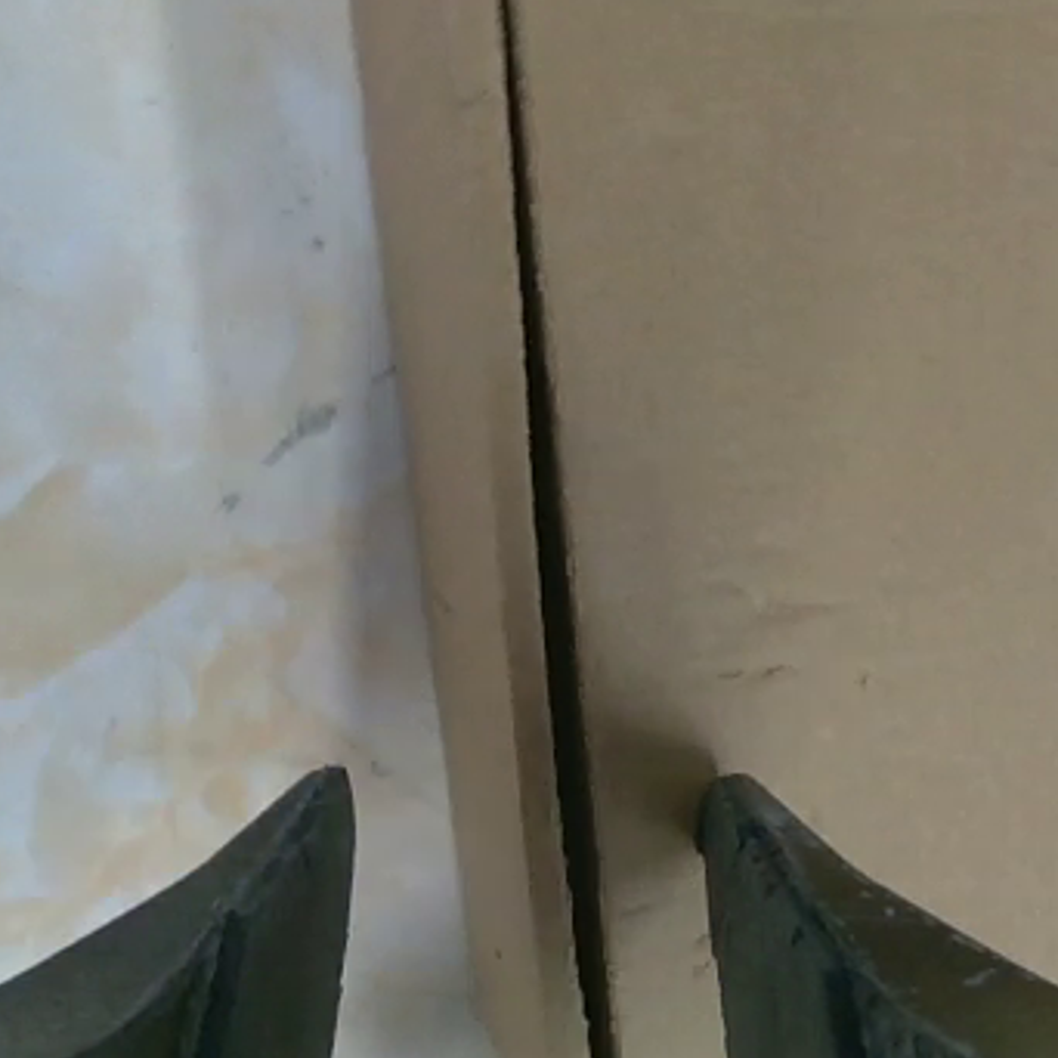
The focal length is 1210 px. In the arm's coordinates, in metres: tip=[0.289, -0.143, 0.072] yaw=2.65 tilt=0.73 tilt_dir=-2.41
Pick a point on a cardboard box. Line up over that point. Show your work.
Cardboard box: pixel (957, 372)
Where the gripper would land: (525, 787)
Error right in the picture ≈ 0.060 m
Error up in the picture ≈ 0.053 m
Picture right, in the arm's axes = (cos(yaw), sin(yaw)) = (cos(2.65), sin(2.65)) = (-0.882, 0.472)
Picture up, in the arm's axes = (-sin(yaw), cos(yaw)) = (-0.472, -0.882)
Move = error right · picture right + error up · picture up = 0.060 · (-0.882, 0.472) + 0.053 · (-0.472, -0.882) = (-0.078, -0.018) m
Target = tip + move = (0.289, -0.143) + (-0.078, -0.018) = (0.211, -0.161) m
Length of the move = √((-0.078)² + (-0.018)²) = 0.080 m
Lined up to begin with (within 0.02 m)? 0.080 ≥ 0.02, so no
